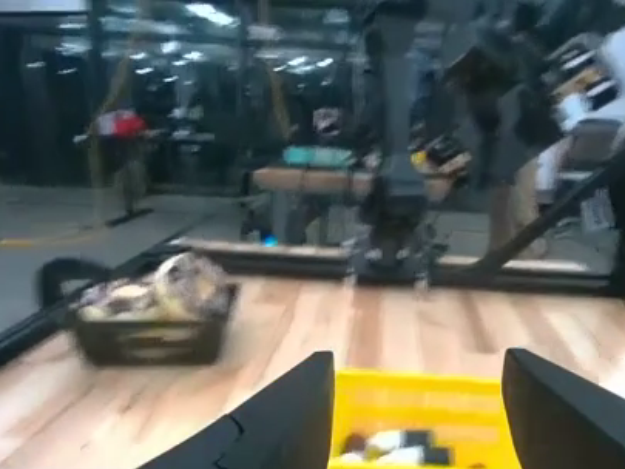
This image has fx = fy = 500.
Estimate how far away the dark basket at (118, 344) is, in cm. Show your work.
Actual size ~ 14.1 cm
Opposite edges: (78, 347), (228, 322)
Apparent size = sqrt((228 - 78)**2 + (347 - 322)**2) = 152 px
Depth = focal length * actual size / apparent size = 500 * 14.1 / 152 = 46.4 cm
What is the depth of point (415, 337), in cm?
59.7
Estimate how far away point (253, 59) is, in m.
4.055
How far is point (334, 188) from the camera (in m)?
2.123
